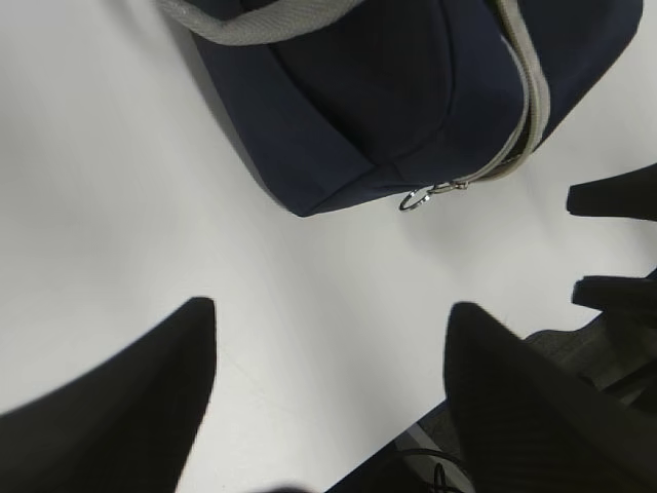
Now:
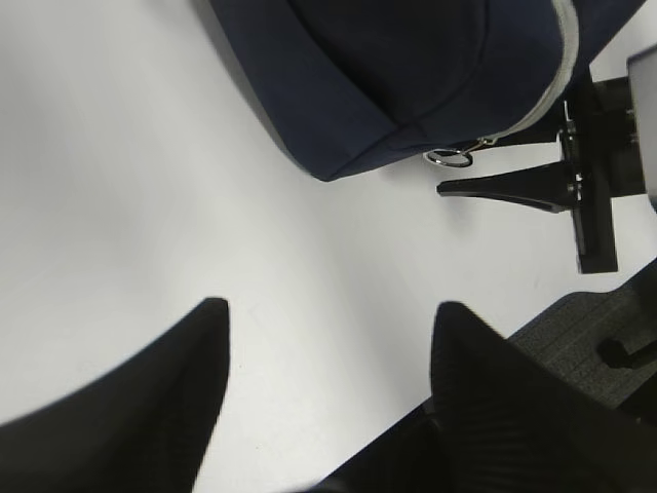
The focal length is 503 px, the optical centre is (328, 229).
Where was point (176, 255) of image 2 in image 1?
[148, 286]
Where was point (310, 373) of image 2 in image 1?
[281, 408]
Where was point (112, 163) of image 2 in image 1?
[88, 193]
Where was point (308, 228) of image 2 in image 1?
[283, 261]
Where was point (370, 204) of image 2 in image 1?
[344, 239]
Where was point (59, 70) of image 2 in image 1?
[38, 100]
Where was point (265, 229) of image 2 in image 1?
[240, 262]
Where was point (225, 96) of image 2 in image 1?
[204, 130]
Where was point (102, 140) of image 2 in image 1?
[78, 170]
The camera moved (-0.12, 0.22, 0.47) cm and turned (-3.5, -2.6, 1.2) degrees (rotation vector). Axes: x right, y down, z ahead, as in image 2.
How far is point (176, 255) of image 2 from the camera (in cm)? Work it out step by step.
Match in image 1: (148, 286)
Lens distortion: small
With the camera's turn undone = (148, 286) rotated by (3.5, 2.6, -1.2) degrees = (175, 258)
Parallax in y = 258 − 255 = 3 px, too small to triangulate
Depth ≈ 30.6 cm
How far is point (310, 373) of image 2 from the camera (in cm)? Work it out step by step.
Match in image 1: (281, 408)
Lens distortion: small
With the camera's turn undone = (281, 408) rotated by (3.5, 2.6, -1.2) degrees = (308, 374)
Parallax in x = 308 − 310 = -2 px, too small to triangulate
Depth ≈ 32.9 cm
